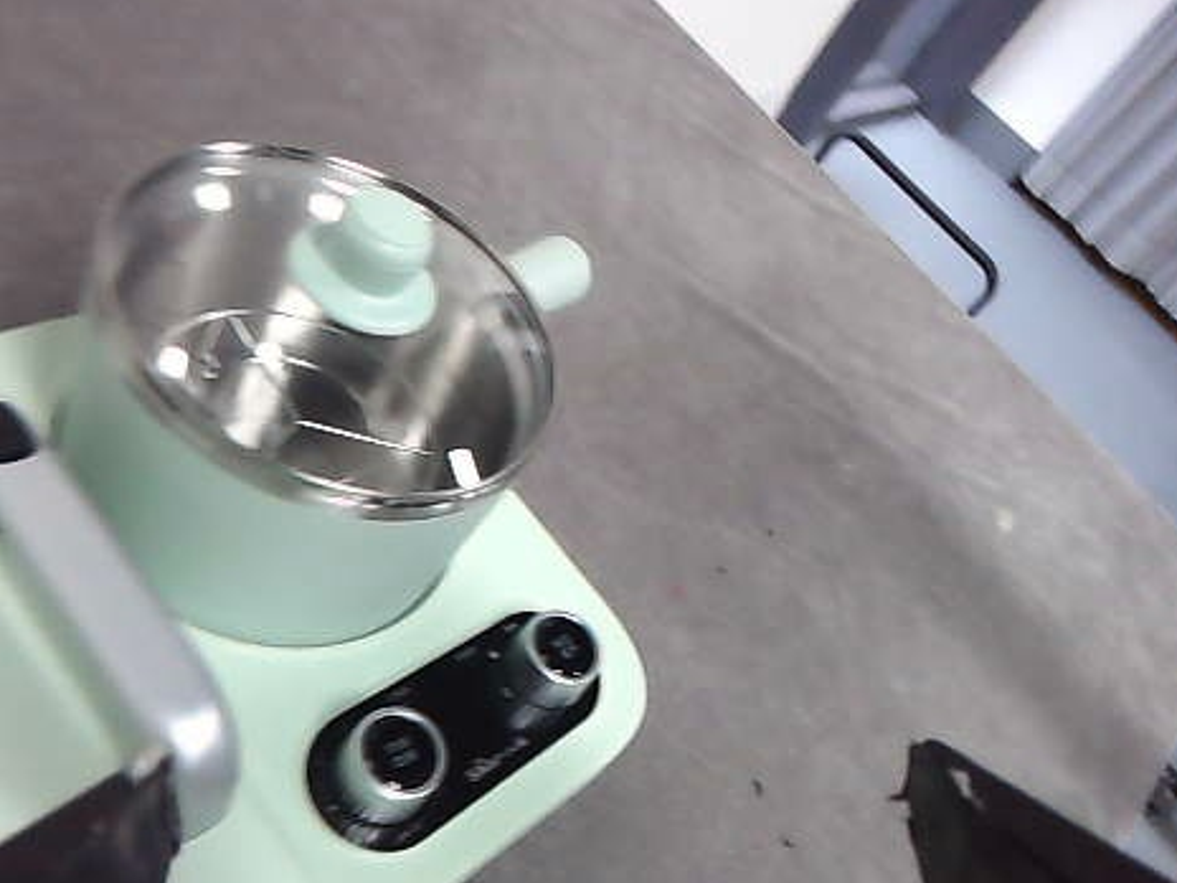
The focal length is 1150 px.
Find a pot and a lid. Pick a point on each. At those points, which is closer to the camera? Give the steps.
Pot: pixel (232, 529), depth ≈ 35.1 cm
Lid: pixel (318, 326), depth ≈ 38.6 cm
Depths: 35.1 < 38.6
Closer: pot
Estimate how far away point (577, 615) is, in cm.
44.9
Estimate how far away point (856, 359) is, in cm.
80.5
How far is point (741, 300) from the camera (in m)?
0.783
